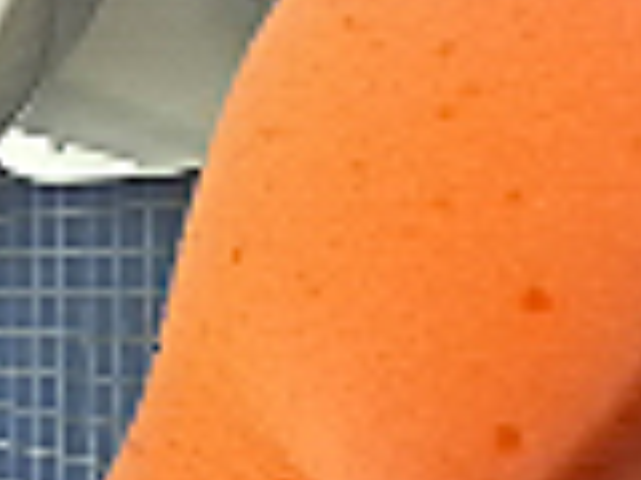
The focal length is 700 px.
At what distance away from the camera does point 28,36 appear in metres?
0.395

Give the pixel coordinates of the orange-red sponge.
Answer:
(532, 276)

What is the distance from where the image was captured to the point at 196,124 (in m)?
0.667

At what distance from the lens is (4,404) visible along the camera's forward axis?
36.19 inches

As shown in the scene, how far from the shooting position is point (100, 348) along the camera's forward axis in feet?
2.735

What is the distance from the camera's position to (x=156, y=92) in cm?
61.7

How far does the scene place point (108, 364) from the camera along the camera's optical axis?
0.828 m

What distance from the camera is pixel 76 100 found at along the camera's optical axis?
0.587m

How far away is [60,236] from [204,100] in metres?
0.334

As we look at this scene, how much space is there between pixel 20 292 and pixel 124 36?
47.6 centimetres

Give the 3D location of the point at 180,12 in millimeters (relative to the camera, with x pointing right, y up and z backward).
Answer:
(-119, 193, -592)

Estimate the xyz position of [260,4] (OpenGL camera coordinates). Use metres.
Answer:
(-0.055, 0.215, -0.641)

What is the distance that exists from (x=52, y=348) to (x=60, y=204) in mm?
183

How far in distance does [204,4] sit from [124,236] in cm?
31.9

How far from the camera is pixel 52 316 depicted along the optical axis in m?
0.874
